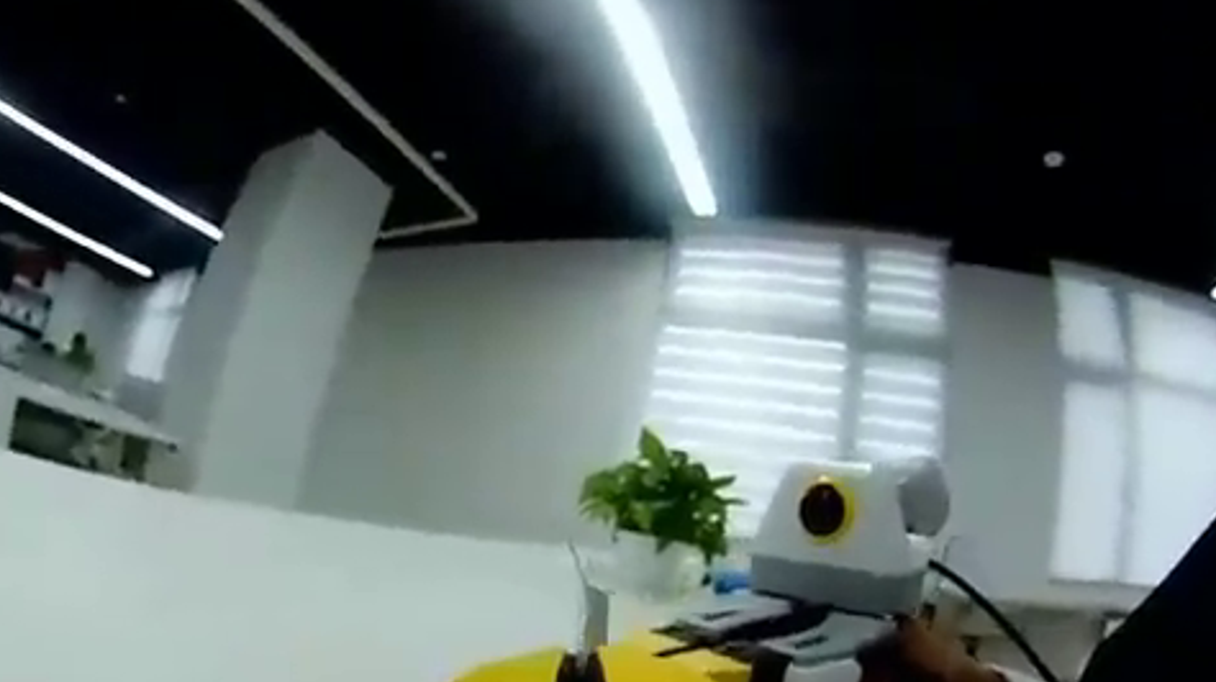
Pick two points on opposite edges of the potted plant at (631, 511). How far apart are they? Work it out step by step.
Actual size ≈ 35.8 cm
Edge pixels: (582, 483), (711, 558)
Size in pixels = √((711 − 582)² + (558 − 483)²) = 149 px
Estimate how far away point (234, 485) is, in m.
2.266
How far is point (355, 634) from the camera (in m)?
0.402
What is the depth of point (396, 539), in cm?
104.5
